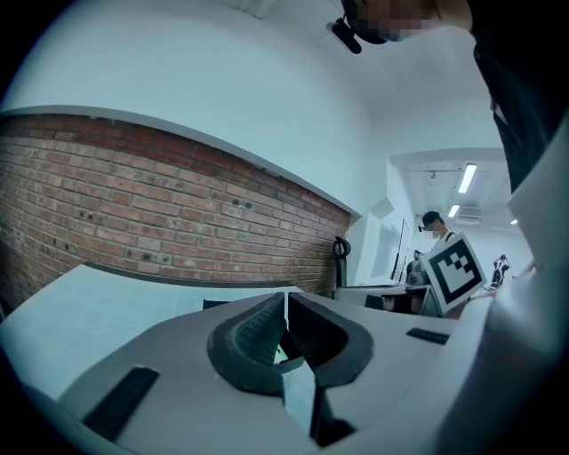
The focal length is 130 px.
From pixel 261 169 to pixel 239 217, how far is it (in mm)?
302

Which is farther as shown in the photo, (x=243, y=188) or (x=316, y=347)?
(x=243, y=188)

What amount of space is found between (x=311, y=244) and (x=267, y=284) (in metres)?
0.45

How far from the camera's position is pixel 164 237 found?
1.595 ft

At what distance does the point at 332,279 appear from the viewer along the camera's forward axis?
1239mm

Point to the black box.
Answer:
(215,303)

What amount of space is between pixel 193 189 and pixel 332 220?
104.8 cm

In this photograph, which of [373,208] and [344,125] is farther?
[373,208]

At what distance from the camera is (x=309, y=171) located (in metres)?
0.76

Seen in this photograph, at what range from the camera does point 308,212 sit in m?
0.96

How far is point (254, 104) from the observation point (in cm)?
51.6

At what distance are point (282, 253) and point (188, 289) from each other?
1.849 feet

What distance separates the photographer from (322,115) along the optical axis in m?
0.78

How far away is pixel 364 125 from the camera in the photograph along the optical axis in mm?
1178

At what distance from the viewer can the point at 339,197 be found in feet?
3.13

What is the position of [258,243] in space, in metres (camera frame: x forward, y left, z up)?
(0.764, 0.155, -0.092)

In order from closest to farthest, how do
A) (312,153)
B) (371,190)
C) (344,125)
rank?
(312,153)
(344,125)
(371,190)

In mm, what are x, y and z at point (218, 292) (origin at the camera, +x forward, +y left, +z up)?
(542, 305, -301)
